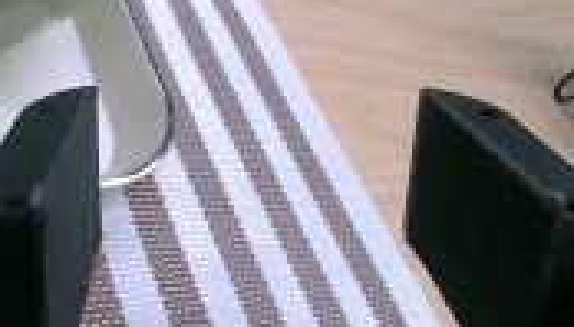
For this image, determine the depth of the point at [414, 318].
8.8 inches
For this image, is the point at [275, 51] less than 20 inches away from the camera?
yes
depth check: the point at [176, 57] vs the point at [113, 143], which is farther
the point at [176, 57]
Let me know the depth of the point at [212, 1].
10.5 inches
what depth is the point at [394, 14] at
14.1 inches
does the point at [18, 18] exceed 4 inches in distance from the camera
yes
